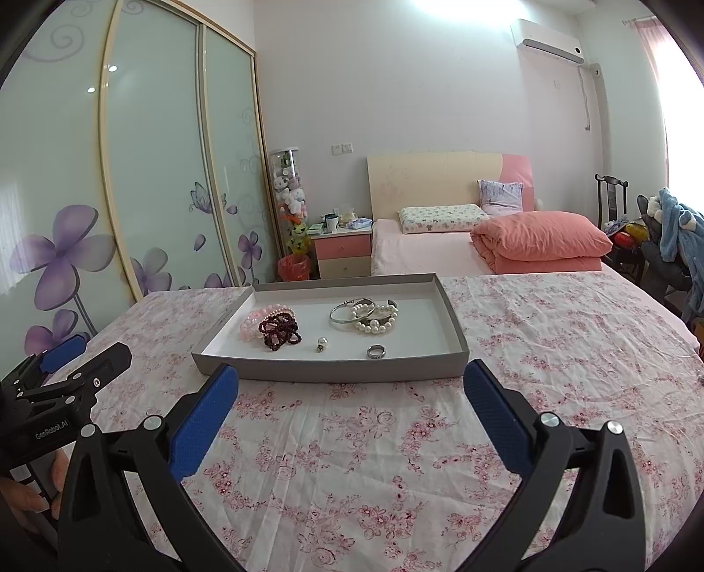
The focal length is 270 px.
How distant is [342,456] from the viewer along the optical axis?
0.197 metres

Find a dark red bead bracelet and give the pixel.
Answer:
(280,332)

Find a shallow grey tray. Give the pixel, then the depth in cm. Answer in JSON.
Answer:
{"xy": [335, 374], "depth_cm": 27.2}

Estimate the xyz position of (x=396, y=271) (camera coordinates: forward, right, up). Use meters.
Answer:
(1.306, 0.216, 0.070)

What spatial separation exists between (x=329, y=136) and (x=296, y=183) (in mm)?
506

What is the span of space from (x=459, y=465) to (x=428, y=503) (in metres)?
0.042

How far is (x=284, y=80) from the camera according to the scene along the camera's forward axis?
184.1 centimetres

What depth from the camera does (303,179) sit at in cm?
222.8

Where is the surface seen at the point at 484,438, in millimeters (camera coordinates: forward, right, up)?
(189, 116, -133)

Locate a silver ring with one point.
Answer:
[376, 351]

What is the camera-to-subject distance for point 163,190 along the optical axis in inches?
41.06

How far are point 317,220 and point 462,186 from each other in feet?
4.239

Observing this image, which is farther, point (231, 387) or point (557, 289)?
point (557, 289)

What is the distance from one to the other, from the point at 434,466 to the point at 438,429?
0.039 m

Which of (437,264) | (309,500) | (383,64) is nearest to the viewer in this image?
(309,500)

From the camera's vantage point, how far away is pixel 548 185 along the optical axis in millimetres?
1962

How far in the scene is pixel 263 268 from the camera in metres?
2.117

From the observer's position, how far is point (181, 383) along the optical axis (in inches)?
11.37

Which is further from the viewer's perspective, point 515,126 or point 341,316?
point 515,126

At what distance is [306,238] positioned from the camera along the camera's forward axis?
7.167 feet

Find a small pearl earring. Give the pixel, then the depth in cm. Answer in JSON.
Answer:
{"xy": [321, 346], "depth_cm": 33.9}
